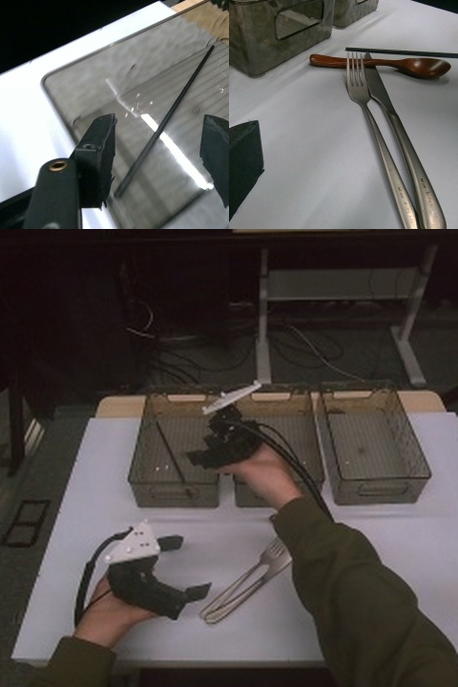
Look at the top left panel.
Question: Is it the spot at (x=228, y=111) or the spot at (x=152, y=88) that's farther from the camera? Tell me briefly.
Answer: The spot at (x=152, y=88), by depth.

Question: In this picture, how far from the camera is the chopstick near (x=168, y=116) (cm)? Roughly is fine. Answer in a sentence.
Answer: The camera is 23 cm from the chopstick near (x=168, y=116).

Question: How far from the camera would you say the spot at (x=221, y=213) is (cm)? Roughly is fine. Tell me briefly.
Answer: About 17 cm from the camera.

